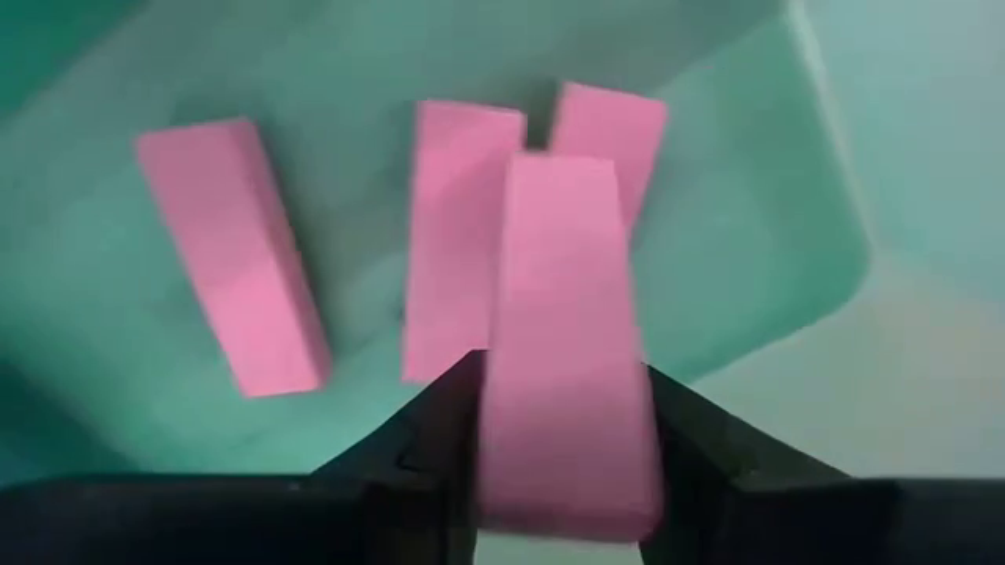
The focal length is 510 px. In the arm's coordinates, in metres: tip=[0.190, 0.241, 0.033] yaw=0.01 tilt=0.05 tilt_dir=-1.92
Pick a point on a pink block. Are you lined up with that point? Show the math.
Pink block: pixel (204, 162)
Going straight down, the gripper lands at: (552, 375)
Offset right in the picture ≈ -0.079 m
Offset up in the picture ≈ 0.043 m
Picture right, in the arm's axes = (cos(yaw), sin(yaw)) = (cos(0.01), sin(0.01)) = (1.000, 0.010)
Picture up, in the arm's axes = (-sin(yaw), cos(yaw)) = (-0.010, 1.000)
Move = offset right × picture right + offset up × picture up = -0.079 × (1.000, 0.010) + 0.043 × (-0.010, 1.000) = (-0.079, 0.042) m
New position = tip + move = (0.190, 0.241) + (-0.079, 0.042) = (0.111, 0.283) m
Distance to move = √((-0.079)² + 0.042²) = 0.089 m
Lined up (within 0.02 m)? 0.089 ≥ 0.02, so no
